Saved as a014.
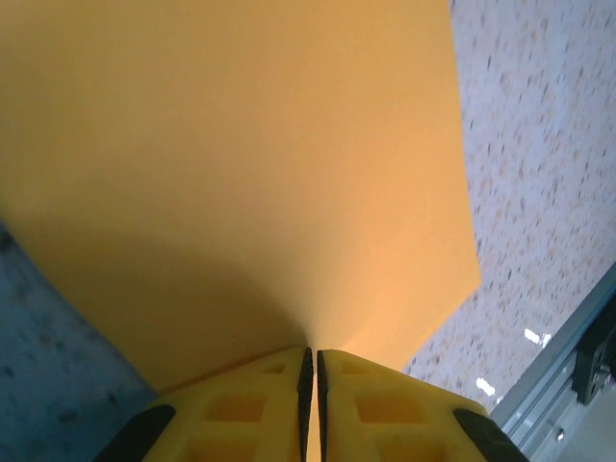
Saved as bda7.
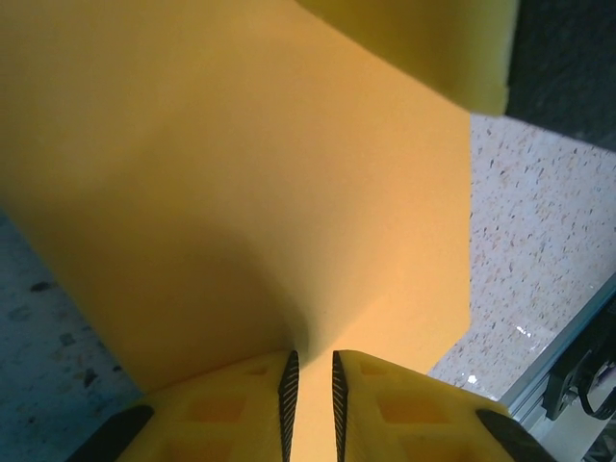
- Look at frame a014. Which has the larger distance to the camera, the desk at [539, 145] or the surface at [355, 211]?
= desk at [539, 145]
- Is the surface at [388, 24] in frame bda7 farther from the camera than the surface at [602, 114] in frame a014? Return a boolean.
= False
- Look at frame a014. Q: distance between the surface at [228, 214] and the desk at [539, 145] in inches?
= 4.8
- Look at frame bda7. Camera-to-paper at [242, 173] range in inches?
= 2.6
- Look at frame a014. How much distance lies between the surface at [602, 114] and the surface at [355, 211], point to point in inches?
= 5.7
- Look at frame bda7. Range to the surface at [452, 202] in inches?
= 4.3
